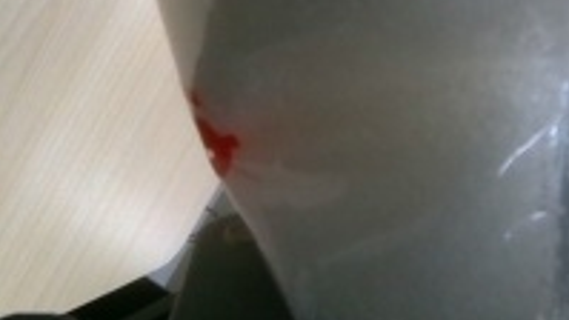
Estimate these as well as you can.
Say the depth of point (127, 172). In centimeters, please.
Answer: about 47.0 cm
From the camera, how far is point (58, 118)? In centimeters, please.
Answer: about 34.8 cm
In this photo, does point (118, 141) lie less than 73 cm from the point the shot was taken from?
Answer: yes
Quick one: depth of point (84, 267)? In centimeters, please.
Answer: about 51.2 cm
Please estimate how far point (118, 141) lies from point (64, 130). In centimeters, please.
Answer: about 6.8 cm
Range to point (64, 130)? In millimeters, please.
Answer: about 360 mm
